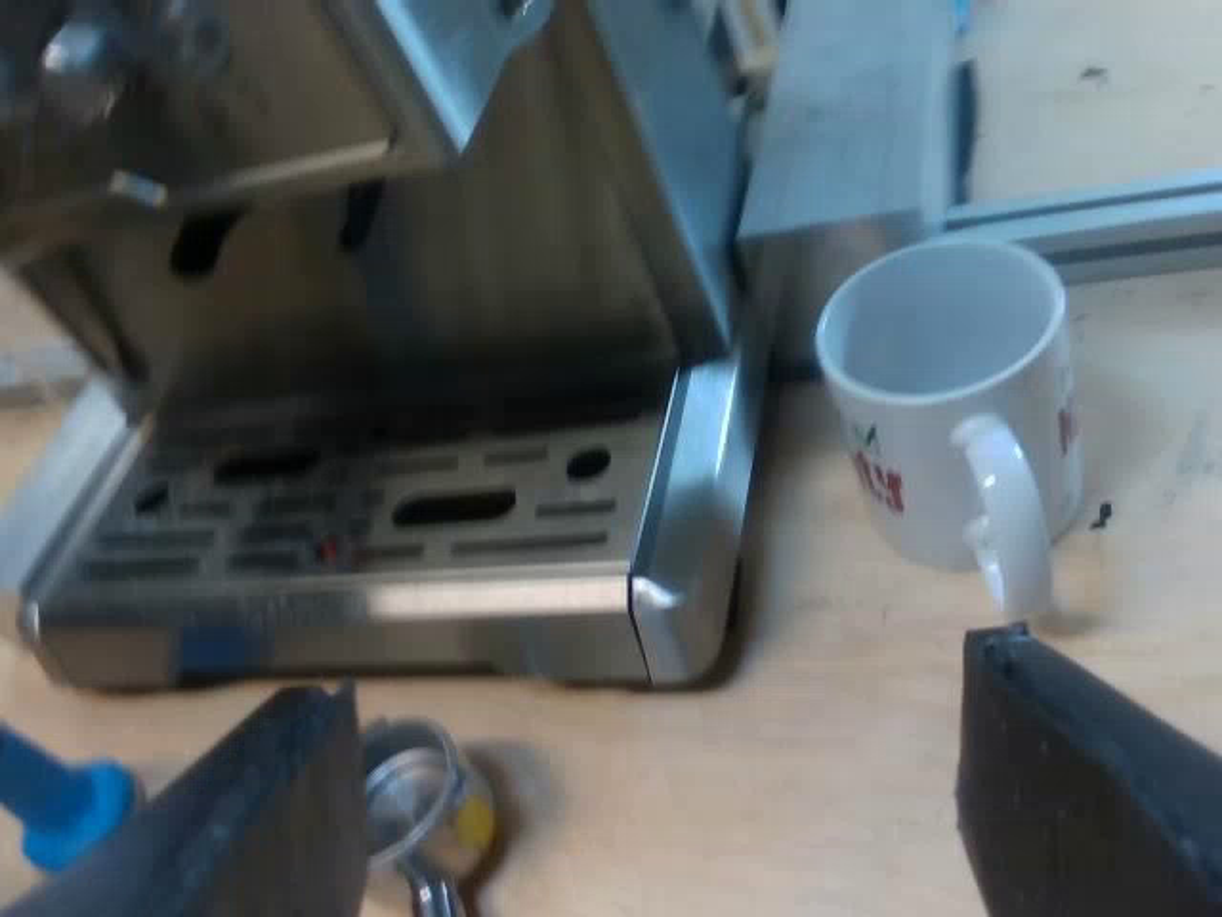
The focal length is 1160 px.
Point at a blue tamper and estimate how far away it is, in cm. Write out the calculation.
Pixel: (58, 803)
Edges: (34, 864), (68, 765)
Size in the image = √((68 - 34)² + (864 - 765)²) = 105 px
Physical size ≈ 4.2 cm
Distance from the camera = focal length × physical size / size in the image = 1160 × 4.2 / 105 = 46.4 cm
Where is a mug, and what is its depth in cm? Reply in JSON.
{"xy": [948, 402], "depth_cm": 36.8}
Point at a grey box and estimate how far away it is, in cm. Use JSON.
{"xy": [839, 132], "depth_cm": 51.3}
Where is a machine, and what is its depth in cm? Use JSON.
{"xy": [440, 287], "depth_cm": 48.1}
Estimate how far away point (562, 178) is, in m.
0.428
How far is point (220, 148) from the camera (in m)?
0.308
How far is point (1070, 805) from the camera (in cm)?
8.9
